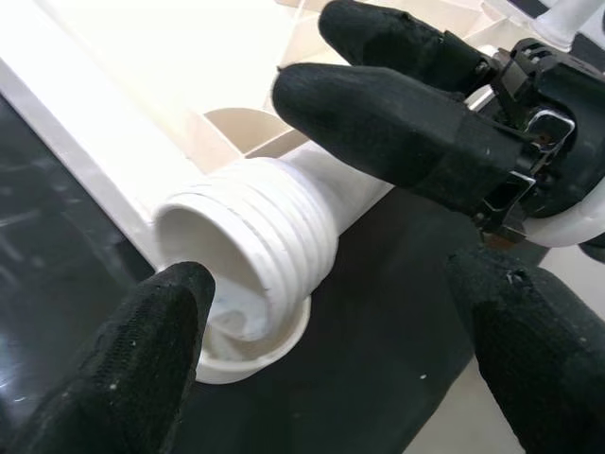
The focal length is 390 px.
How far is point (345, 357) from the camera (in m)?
0.192
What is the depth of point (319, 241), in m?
0.118
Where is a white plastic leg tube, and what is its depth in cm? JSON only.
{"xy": [263, 222], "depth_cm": 10.7}
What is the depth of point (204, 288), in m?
0.093
